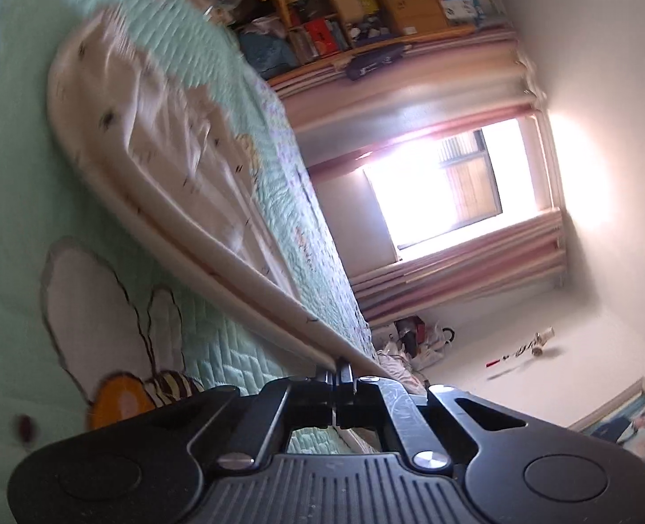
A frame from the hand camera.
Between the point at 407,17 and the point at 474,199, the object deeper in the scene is the point at 474,199.
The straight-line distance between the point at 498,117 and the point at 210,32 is 2.5 meters.
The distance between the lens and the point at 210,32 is 0.4 meters.
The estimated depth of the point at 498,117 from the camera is 2.2 meters.
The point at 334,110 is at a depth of 2.1 meters.
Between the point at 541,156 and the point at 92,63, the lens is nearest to the point at 92,63.
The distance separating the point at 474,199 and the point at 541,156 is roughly 0.9 meters.
